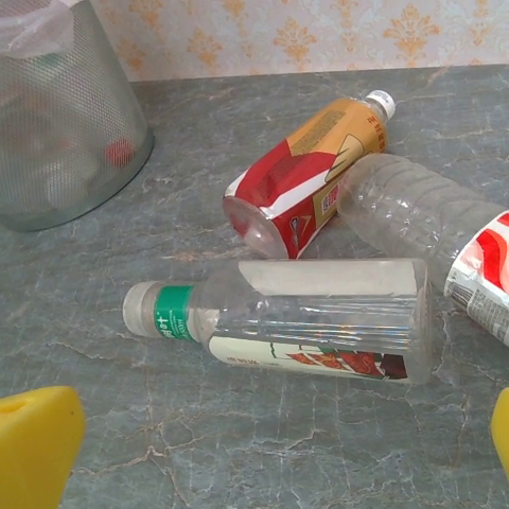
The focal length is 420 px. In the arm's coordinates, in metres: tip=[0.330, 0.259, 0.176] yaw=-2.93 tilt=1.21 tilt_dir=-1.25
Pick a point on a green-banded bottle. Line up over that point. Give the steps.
Green-banded bottle: at (303, 318)
Spot straight below the gripper: below the image
Offset right in the image: about -0.017 m
Offset up in the image: about 0.088 m
Image right, in the arm's axes = (cos(yaw), sin(yaw)) = (cos(-2.93), sin(-2.93)) = (-0.978, -0.210)
Image up, in the arm's axes = (-sin(yaw), cos(yaw)) = (0.210, -0.978)
Move = offset right * image right + offset up * image up = -0.017 * (-0.978, -0.210) + 0.088 * (0.210, -0.978) = (0.035, -0.082) m
Target = tip + move = (0.330, 0.259) + (0.035, -0.082) = (0.365, 0.177) m
Distance to move = sqrt(0.035^2 + (-0.082)^2) = 0.089 m
Lined up already (within 0.02 m)? 0.089 >= 0.02, so no
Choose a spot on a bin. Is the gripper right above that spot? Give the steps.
Bin: at (38, 127)
Spot straight below the gripper: below the image
Offset right in the image: about -0.247 m
Offset up in the image: about 0.299 m
Image right, in the arm's axes = (cos(yaw), sin(yaw)) = (cos(-2.93), sin(-2.93)) = (-0.978, -0.210)
Image up, in the arm's axes = (-sin(yaw), cos(yaw)) = (0.210, -0.978)
Move = offset right * image right + offset up * image up = -0.247 * (-0.978, -0.210) + 0.299 * (0.210, -0.978) = (0.304, -0.241) m
Target = tip + move = (0.330, 0.259) + (0.304, -0.241) = (0.634, 0.018) m
Distance to move = sqrt(0.304^2 + (-0.241)^2) = 0.388 m
Lined up (within 0.02 m)? 0.388 >= 0.02, so no
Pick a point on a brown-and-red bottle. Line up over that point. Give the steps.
Brown-and-red bottle: at (303, 175)
Spot straight below the gripper: below the image
Offset right in the image: about -0.013 m
Offset up in the image: about 0.206 m
Image right, in the arm's axes = (cos(yaw), sin(yaw)) = (cos(-2.93), sin(-2.93)) = (-0.978, -0.210)
Image up, in the arm's axes = (-sin(yaw), cos(yaw)) = (0.210, -0.978)
Move = offset right * image right + offset up * image up = -0.013 * (-0.978, -0.210) + 0.206 * (0.210, -0.978) = (0.056, -0.199) m
Target = tip + move = (0.330, 0.259) + (0.056, -0.199) = (0.386, 0.060) m
Distance to move = sqrt(0.056^2 + (-0.199)^2) = 0.207 m
Lined up already (within 0.02 m)? 0.207 >= 0.02, so no
